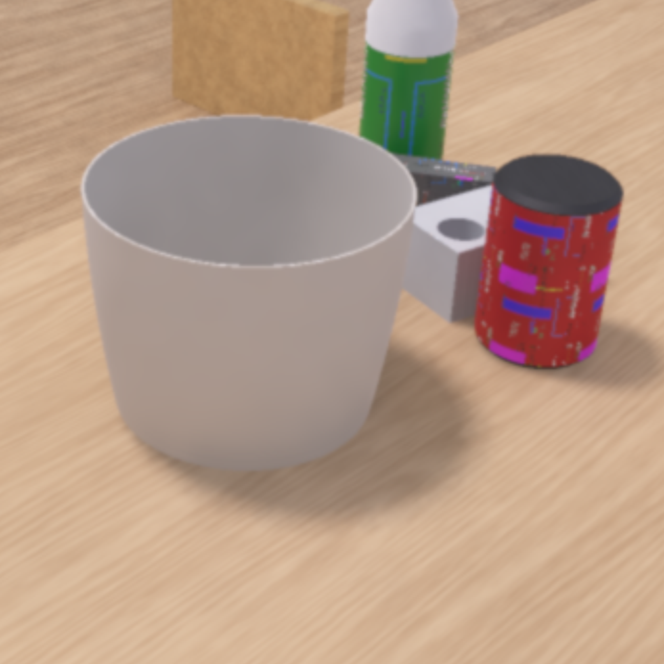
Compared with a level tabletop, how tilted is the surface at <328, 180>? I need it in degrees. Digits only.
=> 86
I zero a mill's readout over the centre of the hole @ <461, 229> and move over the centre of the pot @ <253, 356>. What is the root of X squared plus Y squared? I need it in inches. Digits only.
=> 6.8
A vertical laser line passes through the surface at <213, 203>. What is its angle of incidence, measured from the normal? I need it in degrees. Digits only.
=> 84
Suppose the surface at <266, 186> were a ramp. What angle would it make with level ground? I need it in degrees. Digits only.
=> 85
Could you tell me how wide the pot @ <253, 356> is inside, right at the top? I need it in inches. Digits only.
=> 6.8
